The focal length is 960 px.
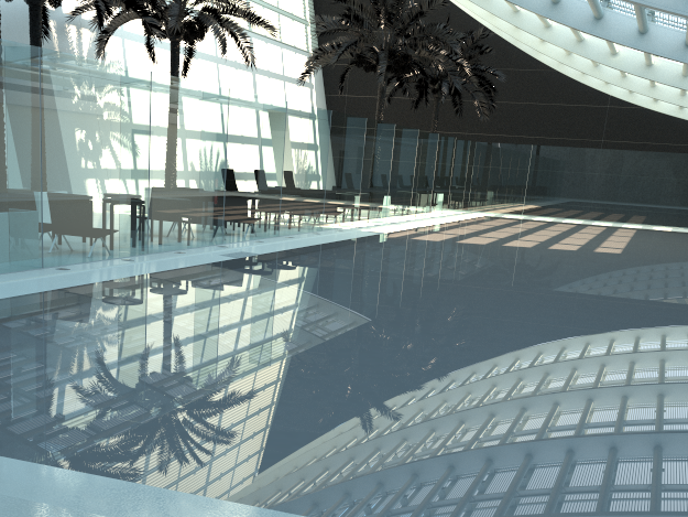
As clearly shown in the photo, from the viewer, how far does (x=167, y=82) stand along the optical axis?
15.6m

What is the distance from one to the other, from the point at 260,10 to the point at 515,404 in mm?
32248

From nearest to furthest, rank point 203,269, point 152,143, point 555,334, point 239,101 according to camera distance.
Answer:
point 555,334, point 203,269, point 152,143, point 239,101

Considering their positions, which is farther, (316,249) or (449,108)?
(449,108)

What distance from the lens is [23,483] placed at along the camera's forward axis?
4.48 m

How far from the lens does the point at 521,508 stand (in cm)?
479

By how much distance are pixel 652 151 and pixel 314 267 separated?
27407mm

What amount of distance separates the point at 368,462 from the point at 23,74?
8.48m

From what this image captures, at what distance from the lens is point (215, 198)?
17557 mm

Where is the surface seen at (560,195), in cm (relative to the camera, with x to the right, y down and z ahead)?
(837, -225, 3969)

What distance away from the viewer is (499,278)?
52.6ft

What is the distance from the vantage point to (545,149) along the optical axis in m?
39.8

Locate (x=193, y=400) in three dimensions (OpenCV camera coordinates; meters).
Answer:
(-1.02, 0.94, 6.46)

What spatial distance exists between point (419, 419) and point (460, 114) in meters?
36.4

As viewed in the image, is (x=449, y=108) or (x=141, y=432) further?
(x=449, y=108)

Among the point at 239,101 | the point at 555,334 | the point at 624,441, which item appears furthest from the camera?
the point at 239,101

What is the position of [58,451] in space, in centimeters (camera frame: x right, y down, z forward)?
(-156, 102, 509)

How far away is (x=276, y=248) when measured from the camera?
18425 millimetres

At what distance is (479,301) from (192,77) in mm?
20422

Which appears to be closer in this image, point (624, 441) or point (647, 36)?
point (624, 441)

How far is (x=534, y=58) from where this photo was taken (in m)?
41.0

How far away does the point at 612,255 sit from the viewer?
22.9 m

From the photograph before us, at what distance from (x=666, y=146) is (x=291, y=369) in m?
34.7
